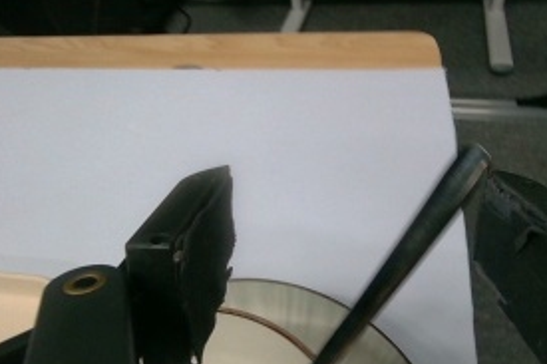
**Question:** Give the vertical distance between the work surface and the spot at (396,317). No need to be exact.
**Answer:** 0 centimeters

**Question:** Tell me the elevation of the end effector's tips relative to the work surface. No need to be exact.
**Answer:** 13 centimeters

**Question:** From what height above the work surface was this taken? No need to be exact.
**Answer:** 22 centimeters

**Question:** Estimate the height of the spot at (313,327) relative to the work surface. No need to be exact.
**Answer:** 3 centimeters

